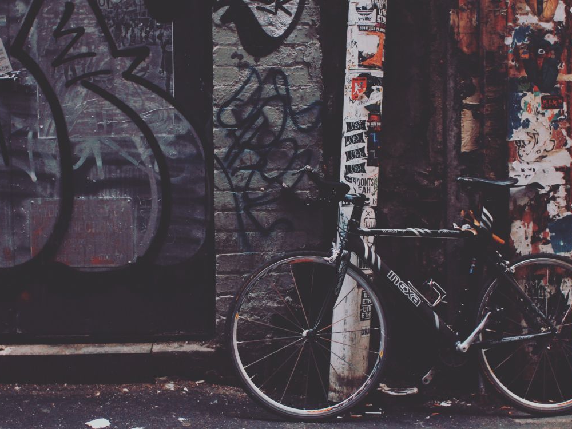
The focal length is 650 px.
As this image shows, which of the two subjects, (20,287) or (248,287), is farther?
(20,287)

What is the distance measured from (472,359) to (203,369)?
1.54 metres

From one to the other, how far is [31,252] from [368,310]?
1984mm

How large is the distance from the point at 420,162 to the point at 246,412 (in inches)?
67.7

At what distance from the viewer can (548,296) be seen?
11.7ft

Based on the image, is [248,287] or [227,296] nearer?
[248,287]

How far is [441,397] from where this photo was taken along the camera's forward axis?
3646mm

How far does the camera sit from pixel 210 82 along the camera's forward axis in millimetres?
3757

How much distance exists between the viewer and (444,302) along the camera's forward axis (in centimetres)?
375

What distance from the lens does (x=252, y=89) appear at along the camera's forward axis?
3.68 m

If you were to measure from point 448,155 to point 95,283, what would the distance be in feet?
7.20

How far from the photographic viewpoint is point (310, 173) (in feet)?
10.5

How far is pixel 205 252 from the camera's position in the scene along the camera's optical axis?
3826 millimetres

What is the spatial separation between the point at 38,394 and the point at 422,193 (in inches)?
96.6

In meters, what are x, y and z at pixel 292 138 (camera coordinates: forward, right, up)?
(3.70, 0.03, 0.43)

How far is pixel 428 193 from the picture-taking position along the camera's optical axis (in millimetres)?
3790

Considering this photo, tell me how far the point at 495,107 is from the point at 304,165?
1.12m

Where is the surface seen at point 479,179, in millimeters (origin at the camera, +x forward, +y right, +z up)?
(3320, 982, 179)

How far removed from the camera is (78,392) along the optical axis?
3.59 m

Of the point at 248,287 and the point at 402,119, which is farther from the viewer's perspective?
the point at 402,119

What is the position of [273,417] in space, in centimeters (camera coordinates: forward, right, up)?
(328, -6, -104)
